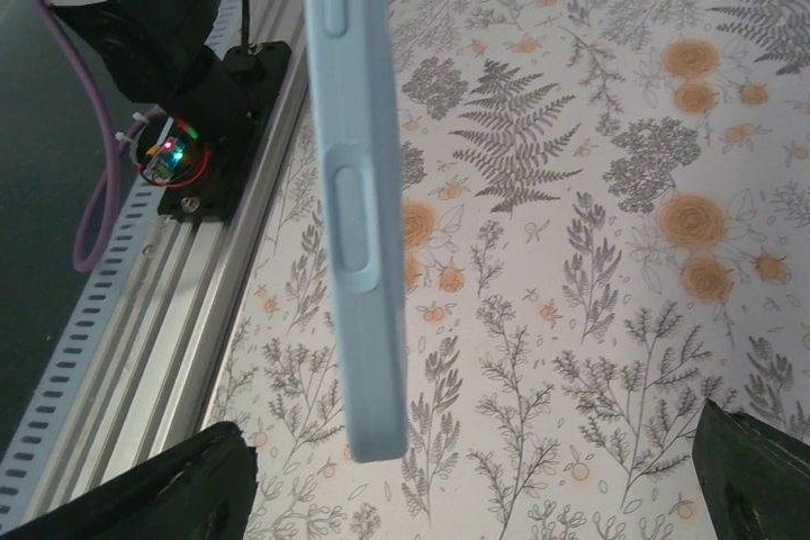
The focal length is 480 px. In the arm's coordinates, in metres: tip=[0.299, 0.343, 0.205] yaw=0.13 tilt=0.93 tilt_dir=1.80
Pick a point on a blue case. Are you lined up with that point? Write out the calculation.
Blue case: pixel (347, 23)
Spot straight below the gripper: (537, 495)
Error right in the picture: about -0.016 m
Error up in the picture: about 0.064 m
Picture right, in the arm's axes = (cos(yaw), sin(yaw)) = (cos(0.13), sin(0.13)) = (0.992, 0.130)
Picture up, in the arm's axes = (-sin(yaw), cos(yaw)) = (-0.130, 0.992)
Move = error right * picture right + error up * picture up = -0.016 * (0.992, 0.130) + 0.064 * (-0.130, 0.992) = (-0.024, 0.061) m
Target = tip + move = (0.299, 0.343) + (-0.024, 0.061) = (0.275, 0.404) m
Distance to move = sqrt((-0.024)^2 + 0.061^2) = 0.066 m
Lined up (within 0.02 m)? 0.066 >= 0.02, so no
